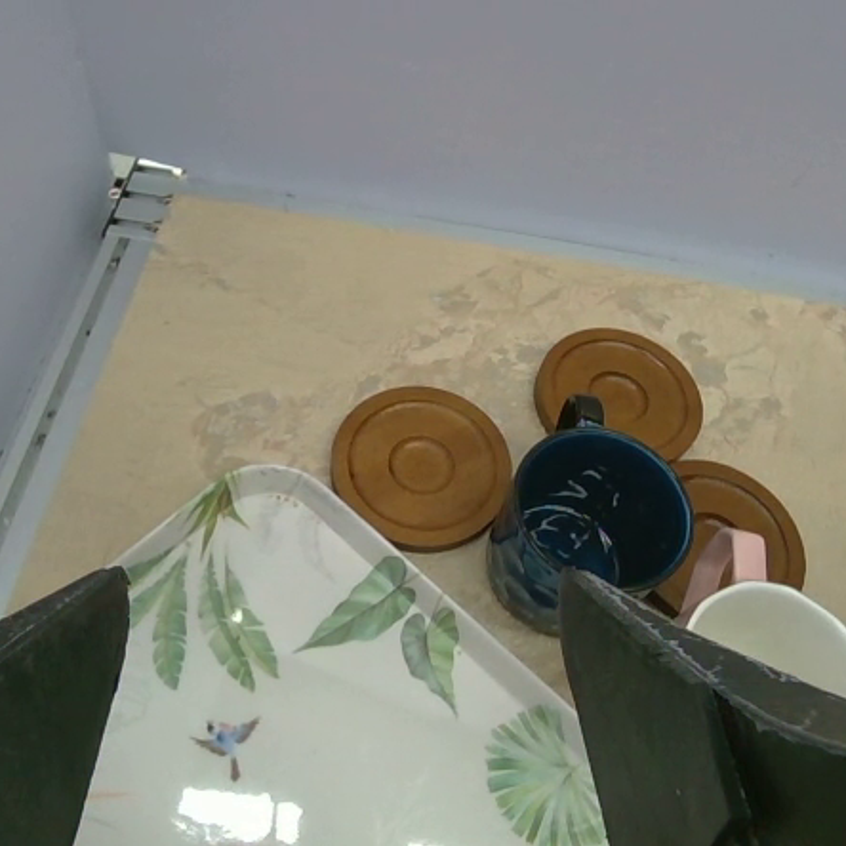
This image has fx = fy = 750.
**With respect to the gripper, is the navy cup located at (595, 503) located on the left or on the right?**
right

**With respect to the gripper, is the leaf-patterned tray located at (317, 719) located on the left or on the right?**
left

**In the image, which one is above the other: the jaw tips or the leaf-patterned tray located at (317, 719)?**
the jaw tips

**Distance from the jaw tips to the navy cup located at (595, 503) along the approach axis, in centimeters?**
about 17.4 centimeters

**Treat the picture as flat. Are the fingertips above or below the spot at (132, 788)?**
above

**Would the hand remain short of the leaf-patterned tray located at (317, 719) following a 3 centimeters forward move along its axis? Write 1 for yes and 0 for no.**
1

